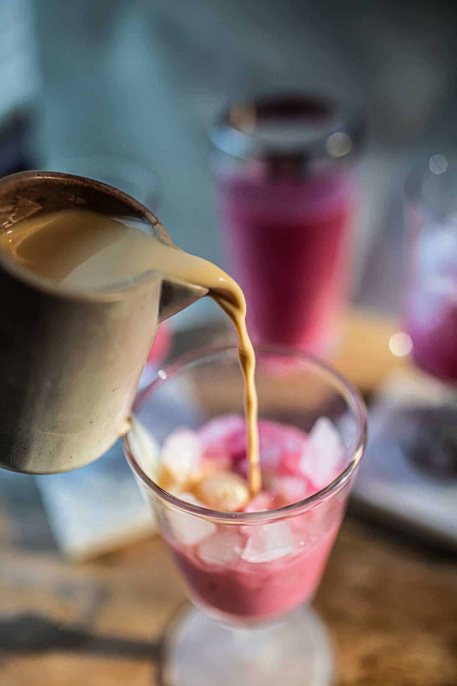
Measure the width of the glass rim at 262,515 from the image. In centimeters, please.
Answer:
Around 8.4 cm.
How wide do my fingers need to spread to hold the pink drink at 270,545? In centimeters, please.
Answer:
Around 7.9 cm.
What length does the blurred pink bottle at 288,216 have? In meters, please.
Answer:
Around 0.123 m.
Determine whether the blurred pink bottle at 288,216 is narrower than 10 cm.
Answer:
Yes.
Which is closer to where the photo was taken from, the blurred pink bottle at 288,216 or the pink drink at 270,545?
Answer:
The pink drink.
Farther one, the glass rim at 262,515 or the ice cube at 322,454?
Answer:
The ice cube.
